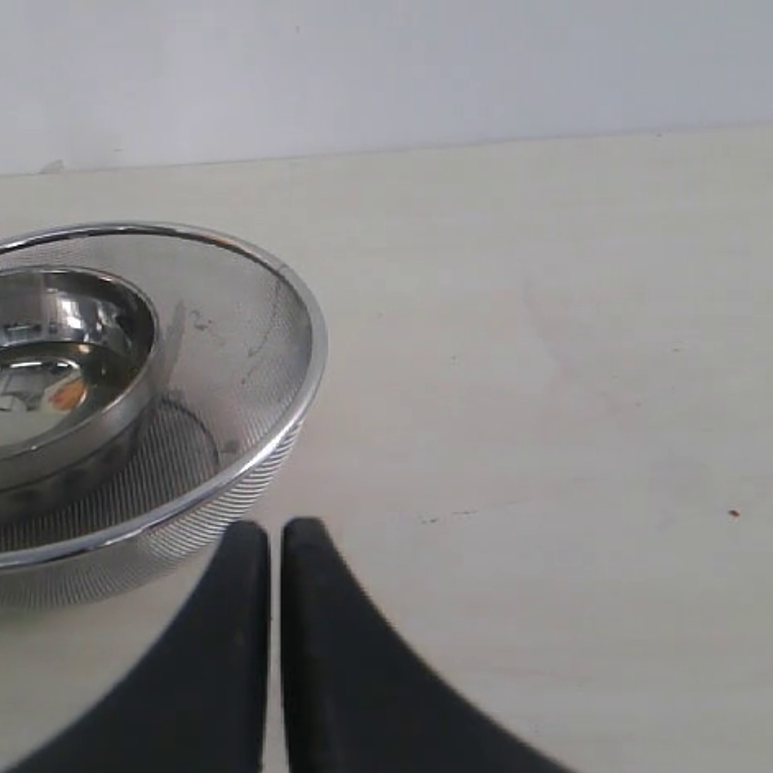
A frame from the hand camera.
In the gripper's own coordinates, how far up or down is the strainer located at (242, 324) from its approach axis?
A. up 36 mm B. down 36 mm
B. down 36 mm

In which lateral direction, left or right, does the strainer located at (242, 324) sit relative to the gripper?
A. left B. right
A. left

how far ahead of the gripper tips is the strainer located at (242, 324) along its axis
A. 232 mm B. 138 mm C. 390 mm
A. 232 mm

